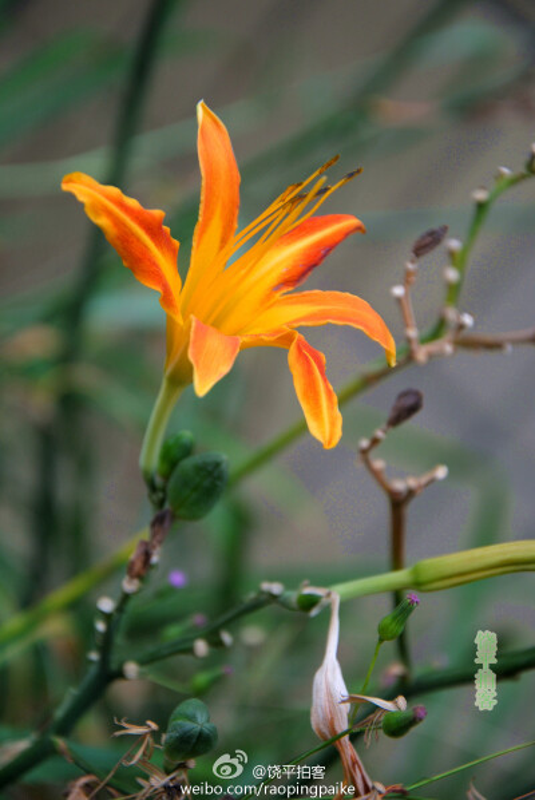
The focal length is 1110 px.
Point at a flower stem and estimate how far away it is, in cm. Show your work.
Pixel: (158, 428)
Opposite edges: (145, 480), (170, 381)
Size in the image = √((170 - 145)² + (480 - 381)²) = 102 px
Physical size ≈ 3.1 cm
Depth = focal length · physical size / size in the image = 1110 · 3.1 / 102 = 33.7 cm
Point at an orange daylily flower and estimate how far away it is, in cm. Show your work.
Pixel: (238, 277)
Opposite edges: (75, 173), (340, 416)
Size in the image = √((340 - 75)² + (416 - 173)²) = 360 px
Physical size ≈ 10.0 cm
Depth = focal length · physical size / size in the image = 1110 · 10.0 / 360 = 30.8 cm
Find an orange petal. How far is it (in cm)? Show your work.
Pixel: (213, 195)
Opposite edges: (189, 297), (218, 118)
Size in the image = √((218 - 189)² + (297 - 118)²) = 181 px
Physical size ≈ 5.0 cm
Depth = focal length · physical size / size in the image = 1110 · 5.0 / 181 = 30.7 cm
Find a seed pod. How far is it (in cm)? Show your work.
Pixel: (197, 484)
Opposite edges: (175, 514), (220, 452)
Size in the image = √((220 - 175)² + (514 - 452)²) = 77 px
Physical size ≈ 2.2 cm
Depth = focal length · physical size / size in the image = 1110 · 2.2 / 77 = 31.7 cm
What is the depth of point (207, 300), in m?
0.327
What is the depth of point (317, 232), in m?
0.314
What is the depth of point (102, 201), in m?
0.288
